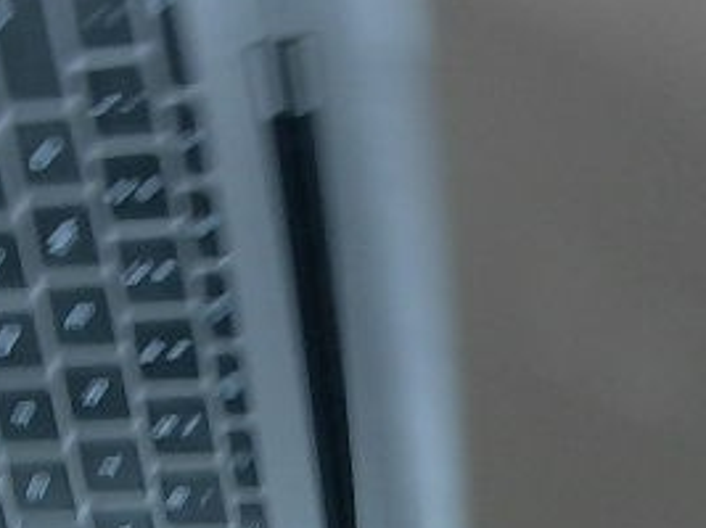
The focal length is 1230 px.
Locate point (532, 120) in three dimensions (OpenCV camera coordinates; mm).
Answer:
(38, -30, 265)

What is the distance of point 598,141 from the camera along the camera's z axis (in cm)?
26.4

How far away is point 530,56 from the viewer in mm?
262

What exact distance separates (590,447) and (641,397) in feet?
0.055

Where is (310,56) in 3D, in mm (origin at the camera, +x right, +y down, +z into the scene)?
(-9, -43, 261)

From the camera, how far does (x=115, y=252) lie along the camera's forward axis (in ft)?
0.837

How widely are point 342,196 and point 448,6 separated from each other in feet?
0.147

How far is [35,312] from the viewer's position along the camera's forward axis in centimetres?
25.6

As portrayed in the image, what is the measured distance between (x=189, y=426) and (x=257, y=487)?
2.1 cm

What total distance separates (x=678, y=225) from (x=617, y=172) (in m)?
0.017

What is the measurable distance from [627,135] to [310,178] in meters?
0.067

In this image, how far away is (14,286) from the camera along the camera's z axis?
0.836 feet

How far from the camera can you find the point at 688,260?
268 millimetres

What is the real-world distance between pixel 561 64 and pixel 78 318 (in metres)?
0.114

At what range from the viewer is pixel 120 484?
10.46 inches

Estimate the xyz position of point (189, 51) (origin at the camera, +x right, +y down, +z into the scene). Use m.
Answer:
(-0.033, -0.043, 0.255)

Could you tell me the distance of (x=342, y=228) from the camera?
267 millimetres

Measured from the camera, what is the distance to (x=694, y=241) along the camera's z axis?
26.6 cm
